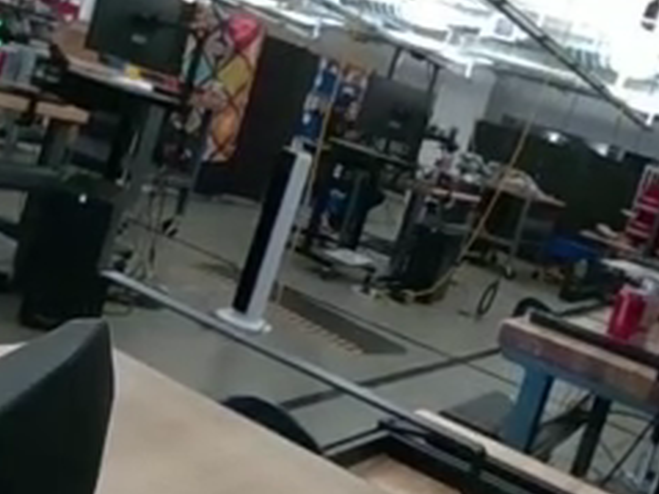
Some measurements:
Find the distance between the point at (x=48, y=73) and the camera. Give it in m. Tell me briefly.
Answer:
3.91 m.
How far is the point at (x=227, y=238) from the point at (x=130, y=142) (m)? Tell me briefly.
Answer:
Looks like 1.08 m.
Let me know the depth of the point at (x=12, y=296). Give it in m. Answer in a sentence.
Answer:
The camera is 3.86 m from the point at (x=12, y=296).
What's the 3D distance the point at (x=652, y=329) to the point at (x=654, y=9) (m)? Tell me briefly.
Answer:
roughly 3.36 m
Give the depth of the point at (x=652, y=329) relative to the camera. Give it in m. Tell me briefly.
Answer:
Roughly 2.16 m.
